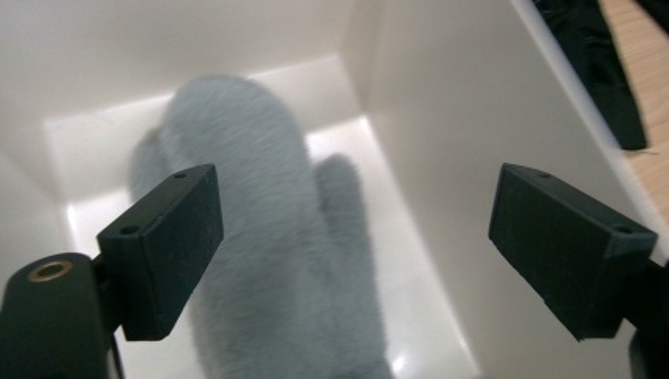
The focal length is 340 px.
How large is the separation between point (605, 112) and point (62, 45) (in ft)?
1.275

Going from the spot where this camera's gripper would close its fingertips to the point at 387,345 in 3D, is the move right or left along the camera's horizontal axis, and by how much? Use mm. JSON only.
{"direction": "right", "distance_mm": 23}

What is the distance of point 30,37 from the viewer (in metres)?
0.161

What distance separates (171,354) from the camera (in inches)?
7.49

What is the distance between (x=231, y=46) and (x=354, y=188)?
0.119m

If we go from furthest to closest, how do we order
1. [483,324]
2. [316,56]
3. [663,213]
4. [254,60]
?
1. [663,213]
2. [316,56]
3. [254,60]
4. [483,324]

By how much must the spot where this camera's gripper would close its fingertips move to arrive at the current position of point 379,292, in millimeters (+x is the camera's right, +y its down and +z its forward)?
(19, 60, 107)

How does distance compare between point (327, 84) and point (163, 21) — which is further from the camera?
point (327, 84)

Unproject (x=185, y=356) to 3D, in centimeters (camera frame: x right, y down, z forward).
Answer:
(-8.3, 9.4, 19.1)

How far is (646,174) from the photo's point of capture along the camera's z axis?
0.299 m

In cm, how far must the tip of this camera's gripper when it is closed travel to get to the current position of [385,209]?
12.9

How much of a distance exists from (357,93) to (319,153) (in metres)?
0.058

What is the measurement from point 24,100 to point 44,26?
57 millimetres

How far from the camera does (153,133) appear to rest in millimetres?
216

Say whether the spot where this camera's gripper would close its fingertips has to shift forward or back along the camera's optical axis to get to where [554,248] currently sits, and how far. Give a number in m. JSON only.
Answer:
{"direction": "back", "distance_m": 0.036}

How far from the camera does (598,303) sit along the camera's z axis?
0.067 meters

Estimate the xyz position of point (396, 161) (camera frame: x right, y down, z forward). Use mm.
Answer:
(45, -19, 241)

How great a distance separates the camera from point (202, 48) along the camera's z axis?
203 mm

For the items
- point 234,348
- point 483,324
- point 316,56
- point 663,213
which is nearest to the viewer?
point 234,348

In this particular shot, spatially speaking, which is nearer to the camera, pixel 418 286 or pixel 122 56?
pixel 122 56

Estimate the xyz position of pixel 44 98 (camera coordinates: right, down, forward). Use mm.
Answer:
(-164, -51, 193)

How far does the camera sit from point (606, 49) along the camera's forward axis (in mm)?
317

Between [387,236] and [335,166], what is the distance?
0.059m

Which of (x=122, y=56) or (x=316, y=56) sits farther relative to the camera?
(x=316, y=56)

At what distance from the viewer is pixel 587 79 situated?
0.981 ft

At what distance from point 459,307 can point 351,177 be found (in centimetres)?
11.1

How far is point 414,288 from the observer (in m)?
0.226
